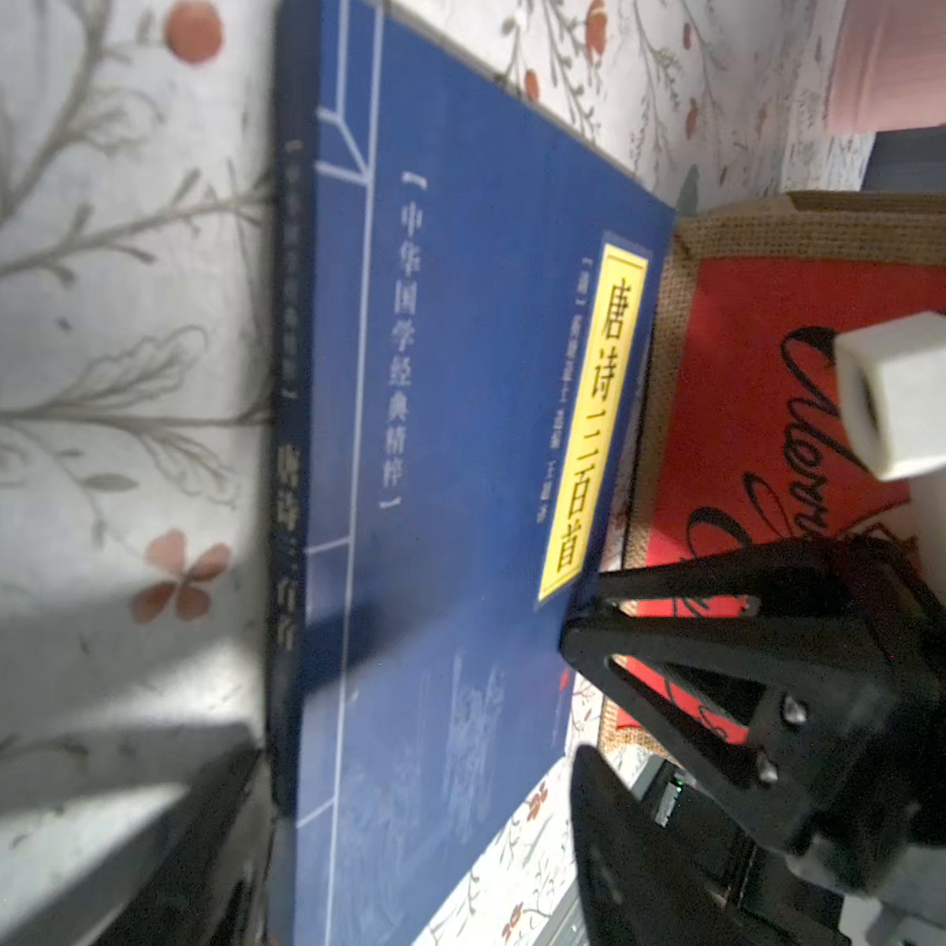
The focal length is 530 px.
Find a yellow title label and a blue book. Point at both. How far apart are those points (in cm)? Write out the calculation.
Yellow title label: at (625, 267), depth ≈ 14.3 cm
Blue book: at (473, 247), depth ≈ 9.2 cm
Difference across the image ≈ 4.9 cm
Depth difference = 14.3 − 9.2 = 5.1 cm
Distance = √(difference across the image² + depth difference²) = √(4.9² + 5.1²) = 7.1 cm
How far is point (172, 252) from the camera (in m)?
0.065
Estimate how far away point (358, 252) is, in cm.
7.4
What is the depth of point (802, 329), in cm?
18.0
